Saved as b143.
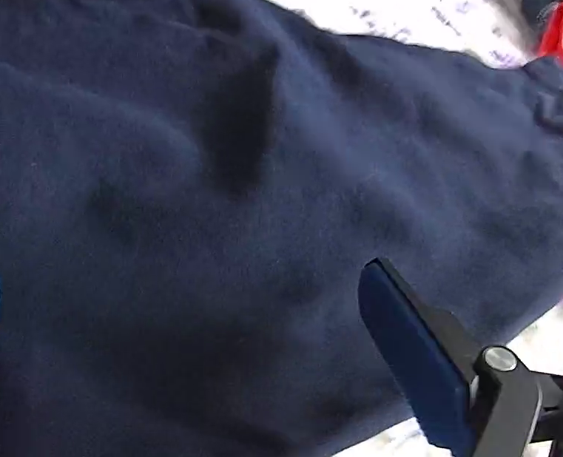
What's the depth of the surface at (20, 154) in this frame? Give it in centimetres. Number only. 11.1
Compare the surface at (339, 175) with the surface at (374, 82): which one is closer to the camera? surface at (339, 175)
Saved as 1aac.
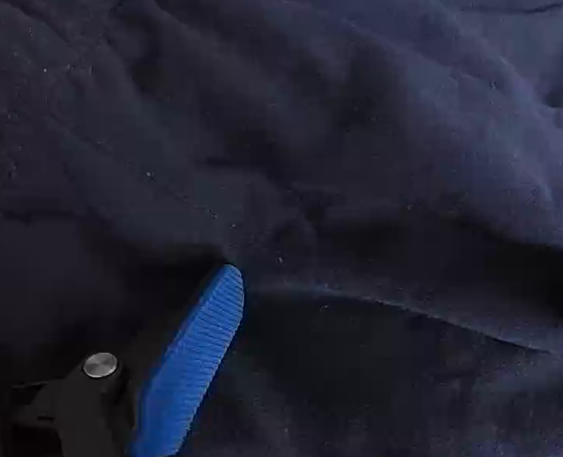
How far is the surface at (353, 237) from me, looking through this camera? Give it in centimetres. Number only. 11.3
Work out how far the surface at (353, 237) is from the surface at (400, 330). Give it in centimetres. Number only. 2.5
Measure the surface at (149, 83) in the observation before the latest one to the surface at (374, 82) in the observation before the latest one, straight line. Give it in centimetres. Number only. 10.4
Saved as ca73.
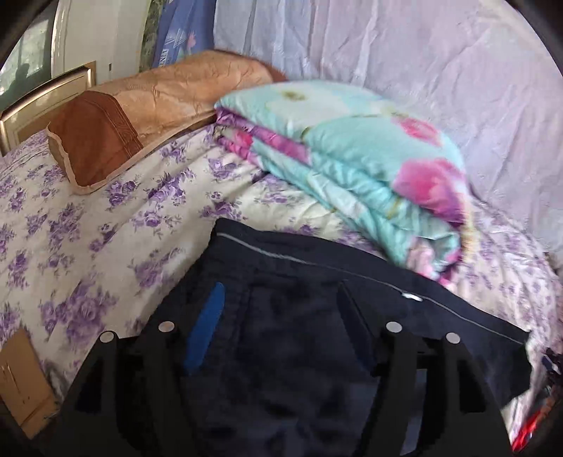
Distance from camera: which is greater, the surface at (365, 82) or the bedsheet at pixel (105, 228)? surface at (365, 82)
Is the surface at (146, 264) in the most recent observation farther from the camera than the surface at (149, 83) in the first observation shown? yes
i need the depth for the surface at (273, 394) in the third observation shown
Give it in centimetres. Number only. 12.5
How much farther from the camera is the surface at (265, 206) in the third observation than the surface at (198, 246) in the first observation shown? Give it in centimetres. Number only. 12.4
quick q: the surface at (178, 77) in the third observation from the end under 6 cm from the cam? no
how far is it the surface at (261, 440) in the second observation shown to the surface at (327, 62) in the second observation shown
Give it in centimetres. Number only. 9.2
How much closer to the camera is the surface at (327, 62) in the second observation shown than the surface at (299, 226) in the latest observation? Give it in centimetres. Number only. 12.6
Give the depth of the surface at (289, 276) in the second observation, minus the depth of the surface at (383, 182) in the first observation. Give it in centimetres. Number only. -5.9
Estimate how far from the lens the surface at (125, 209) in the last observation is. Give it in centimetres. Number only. 19.9
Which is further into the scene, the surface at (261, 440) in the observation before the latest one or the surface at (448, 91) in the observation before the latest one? surface at (448, 91) in the observation before the latest one
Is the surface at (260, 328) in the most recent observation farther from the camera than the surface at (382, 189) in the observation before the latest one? yes
